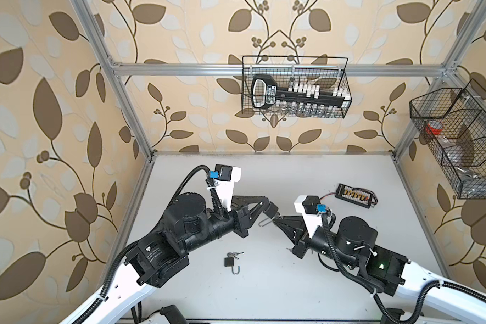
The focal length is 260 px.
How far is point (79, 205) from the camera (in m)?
0.793
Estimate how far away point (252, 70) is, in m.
0.923
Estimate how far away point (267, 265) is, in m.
0.890
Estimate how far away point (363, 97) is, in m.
1.039
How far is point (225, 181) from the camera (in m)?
0.513
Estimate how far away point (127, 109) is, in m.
1.059
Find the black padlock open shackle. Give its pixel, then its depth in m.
(228, 261), 0.896 m
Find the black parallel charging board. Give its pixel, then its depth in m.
(359, 196), 1.055 m
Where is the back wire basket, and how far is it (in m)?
(288, 85), 0.832 m
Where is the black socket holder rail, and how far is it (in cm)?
(265, 94), 86.0 cm
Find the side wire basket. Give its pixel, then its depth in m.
(485, 154), 0.742 m
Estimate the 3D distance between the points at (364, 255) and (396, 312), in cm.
28.7
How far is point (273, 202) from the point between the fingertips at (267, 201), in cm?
1.9
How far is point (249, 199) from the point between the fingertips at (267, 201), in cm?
5.3
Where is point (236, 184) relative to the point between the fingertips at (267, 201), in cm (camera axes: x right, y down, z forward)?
-6.4, -4.0, -6.2
